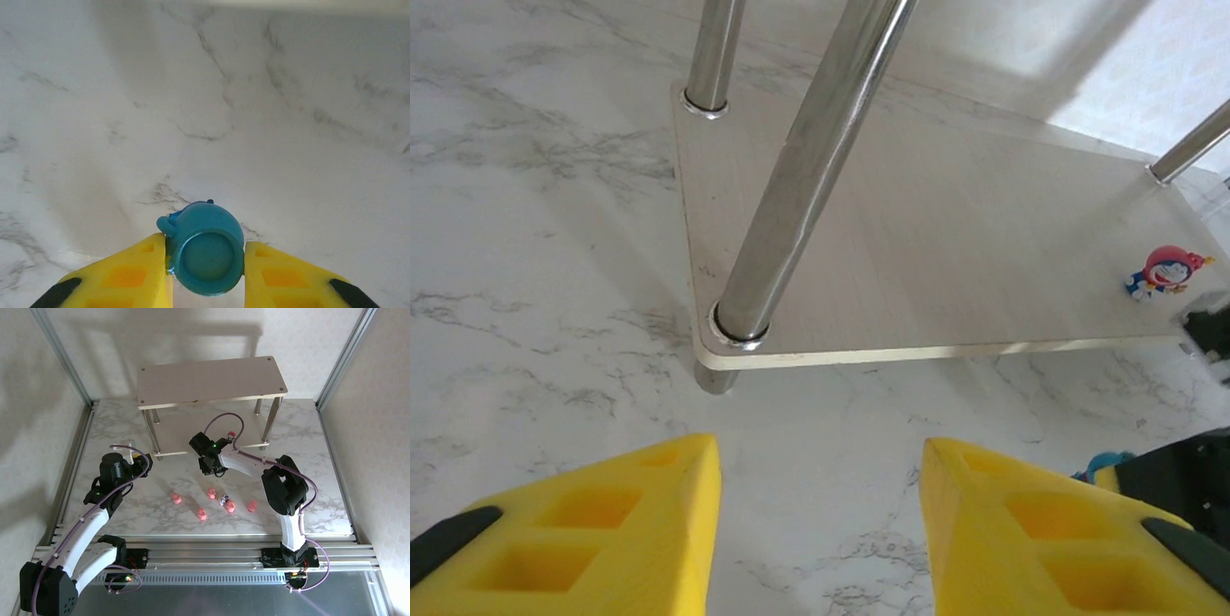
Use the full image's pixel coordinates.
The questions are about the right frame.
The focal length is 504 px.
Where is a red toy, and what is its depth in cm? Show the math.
Position in the image: (1164, 272)
Opposite edges: (1140, 300), (1187, 251)
Size in pixels = √((1187 - 1140)² + (300 - 251)²) = 68 px
True size ≈ 4.6 cm
Depth = focal length × true size / size in pixels = 504 × 4.6 / 68 = 34.1 cm
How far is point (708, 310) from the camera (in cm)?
23.9
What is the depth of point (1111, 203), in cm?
44.1
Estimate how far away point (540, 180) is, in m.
0.32
